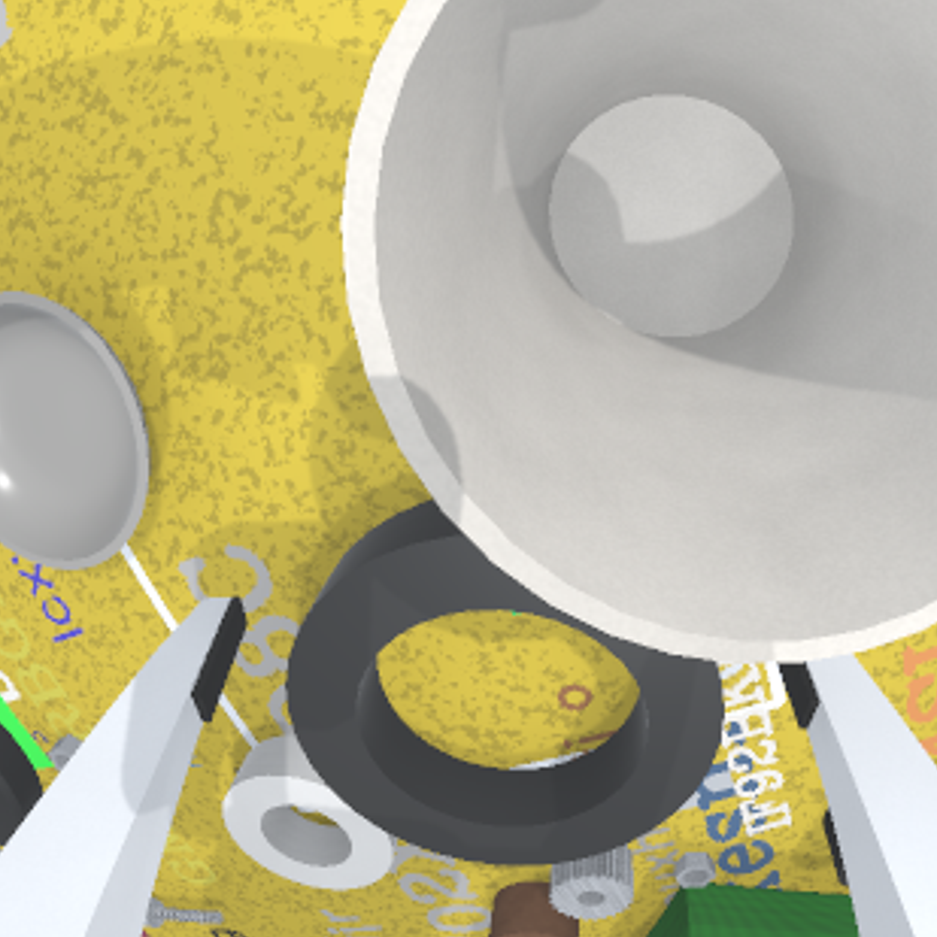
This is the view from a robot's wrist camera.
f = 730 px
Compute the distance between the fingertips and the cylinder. Approx. 16.3 cm.
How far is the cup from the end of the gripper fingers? Approx. 9.5 cm.
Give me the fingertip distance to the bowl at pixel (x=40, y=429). Approx. 15.0 cm.
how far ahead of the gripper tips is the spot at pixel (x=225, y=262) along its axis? Approx. 7.4 cm.
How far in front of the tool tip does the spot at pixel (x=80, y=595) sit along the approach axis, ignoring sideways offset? Approx. 6.4 cm.
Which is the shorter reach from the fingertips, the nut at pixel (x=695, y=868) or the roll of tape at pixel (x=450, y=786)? The roll of tape.
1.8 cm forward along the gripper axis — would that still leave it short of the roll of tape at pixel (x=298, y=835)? Yes.
